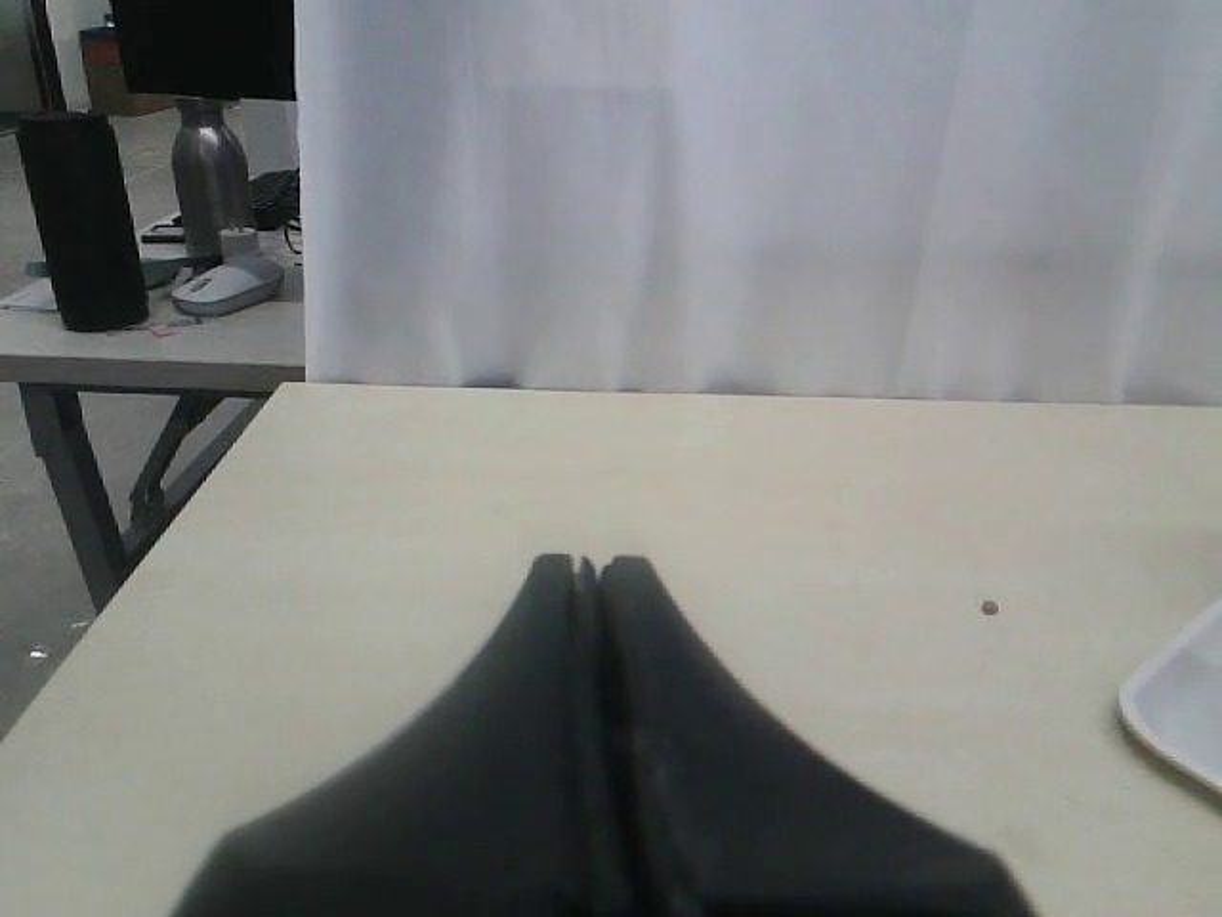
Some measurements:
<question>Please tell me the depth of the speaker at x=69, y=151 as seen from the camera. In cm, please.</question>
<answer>The speaker at x=69, y=151 sits about 80.3 centimeters away.</answer>
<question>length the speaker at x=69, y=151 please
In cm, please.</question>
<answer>18.8 centimeters.</answer>
